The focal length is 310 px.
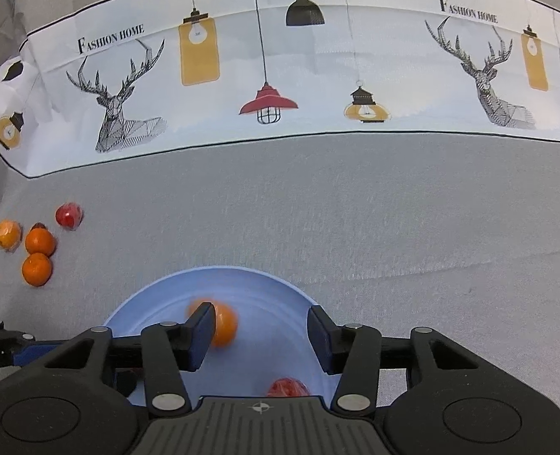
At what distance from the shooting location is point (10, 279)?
277 mm

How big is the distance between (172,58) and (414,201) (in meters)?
0.409

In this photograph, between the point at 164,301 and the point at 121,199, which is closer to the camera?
the point at 164,301

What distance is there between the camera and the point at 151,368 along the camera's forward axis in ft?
0.222

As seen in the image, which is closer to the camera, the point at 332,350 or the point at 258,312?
the point at 332,350

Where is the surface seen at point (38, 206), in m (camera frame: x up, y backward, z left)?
(0.034, -0.357, 0.349)

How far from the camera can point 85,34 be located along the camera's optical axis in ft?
1.289

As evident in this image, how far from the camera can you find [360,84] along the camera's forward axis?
424mm

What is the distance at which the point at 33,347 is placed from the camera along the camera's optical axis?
0.122m

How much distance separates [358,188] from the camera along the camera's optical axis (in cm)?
32.6

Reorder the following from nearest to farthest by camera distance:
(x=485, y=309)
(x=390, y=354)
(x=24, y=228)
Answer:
(x=390, y=354) < (x=485, y=309) < (x=24, y=228)

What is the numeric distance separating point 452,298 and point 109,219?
36.5 cm

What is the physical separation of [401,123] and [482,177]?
13.4cm

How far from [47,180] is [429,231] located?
52.9cm

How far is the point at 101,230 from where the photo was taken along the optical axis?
31.8 cm

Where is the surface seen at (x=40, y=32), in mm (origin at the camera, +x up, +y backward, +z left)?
(368, -366, 432)

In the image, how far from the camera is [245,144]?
1.273 ft

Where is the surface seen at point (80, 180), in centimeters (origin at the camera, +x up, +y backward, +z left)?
(7.0, -38.3, 28.6)

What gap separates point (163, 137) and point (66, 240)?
20.1cm

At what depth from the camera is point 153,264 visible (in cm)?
28.4

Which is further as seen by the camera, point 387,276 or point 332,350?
point 387,276

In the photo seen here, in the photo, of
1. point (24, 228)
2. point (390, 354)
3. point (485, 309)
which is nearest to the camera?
point (390, 354)

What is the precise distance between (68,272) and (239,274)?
0.201 meters
